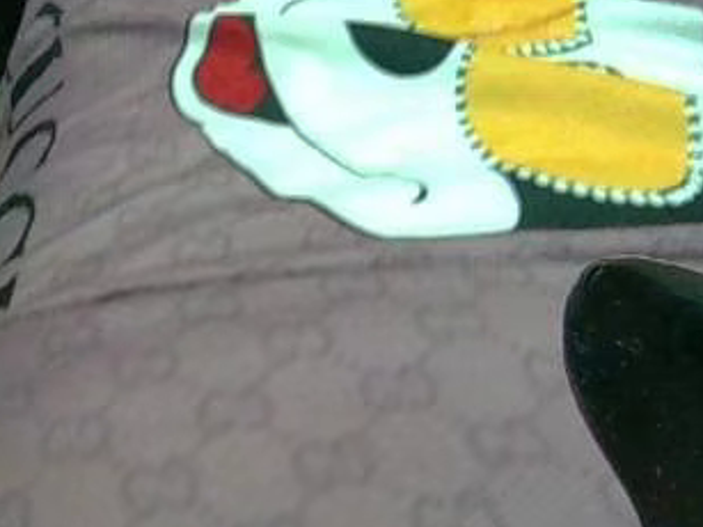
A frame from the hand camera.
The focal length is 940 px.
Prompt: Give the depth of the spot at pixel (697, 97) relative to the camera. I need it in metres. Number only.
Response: 0.307

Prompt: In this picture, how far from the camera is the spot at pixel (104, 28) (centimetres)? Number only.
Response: 34.2

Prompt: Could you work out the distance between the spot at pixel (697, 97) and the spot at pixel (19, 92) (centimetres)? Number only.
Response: 24.7

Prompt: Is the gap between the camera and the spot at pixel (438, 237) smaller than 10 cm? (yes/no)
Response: no

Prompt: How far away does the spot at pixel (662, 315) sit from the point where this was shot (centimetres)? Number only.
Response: 9.0

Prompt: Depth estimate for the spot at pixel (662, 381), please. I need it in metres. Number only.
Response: 0.089

